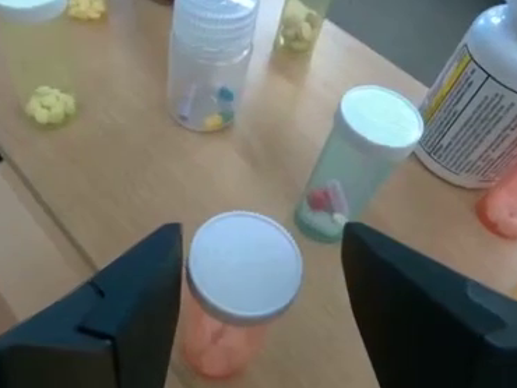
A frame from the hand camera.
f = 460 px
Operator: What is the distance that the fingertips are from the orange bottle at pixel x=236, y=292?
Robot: about 0.7 in
